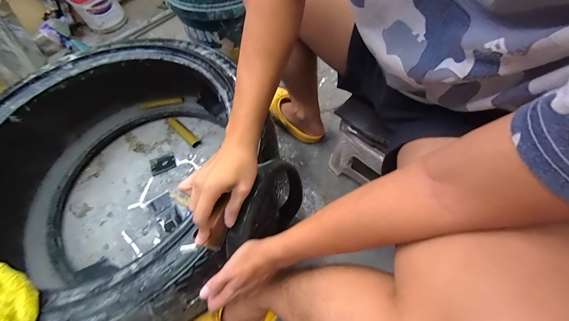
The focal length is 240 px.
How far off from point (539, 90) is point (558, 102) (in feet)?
0.144

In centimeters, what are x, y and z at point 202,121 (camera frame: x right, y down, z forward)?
(-27.2, -12.9, 78.9)

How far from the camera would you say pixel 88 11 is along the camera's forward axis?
38.18 inches

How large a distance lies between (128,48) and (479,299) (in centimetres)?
77.2

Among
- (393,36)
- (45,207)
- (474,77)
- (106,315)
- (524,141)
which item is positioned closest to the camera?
(524,141)

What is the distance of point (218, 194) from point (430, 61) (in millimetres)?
274

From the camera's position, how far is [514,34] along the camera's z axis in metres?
0.160

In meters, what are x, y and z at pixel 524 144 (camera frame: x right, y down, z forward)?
(0.142, -0.009, 0.141)

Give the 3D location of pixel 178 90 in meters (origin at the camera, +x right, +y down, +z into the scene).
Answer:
(-0.334, -0.222, 0.755)

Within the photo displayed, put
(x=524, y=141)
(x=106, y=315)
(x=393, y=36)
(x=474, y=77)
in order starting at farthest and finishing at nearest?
(x=106, y=315) > (x=393, y=36) > (x=474, y=77) > (x=524, y=141)

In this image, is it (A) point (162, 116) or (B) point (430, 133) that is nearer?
(B) point (430, 133)

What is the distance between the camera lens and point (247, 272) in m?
0.330

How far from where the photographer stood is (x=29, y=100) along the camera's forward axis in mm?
548

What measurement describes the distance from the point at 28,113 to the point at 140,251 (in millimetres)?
420

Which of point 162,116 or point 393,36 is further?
point 162,116

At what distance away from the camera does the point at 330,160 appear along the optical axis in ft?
2.234

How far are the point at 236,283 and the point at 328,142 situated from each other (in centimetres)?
48.6

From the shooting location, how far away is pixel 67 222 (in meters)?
0.648

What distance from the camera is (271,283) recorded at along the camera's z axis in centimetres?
38.9

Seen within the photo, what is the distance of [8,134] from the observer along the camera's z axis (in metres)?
0.553

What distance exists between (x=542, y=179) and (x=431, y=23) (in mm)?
166

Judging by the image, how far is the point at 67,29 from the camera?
3.434 feet

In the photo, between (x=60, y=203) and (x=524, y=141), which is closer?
(x=524, y=141)
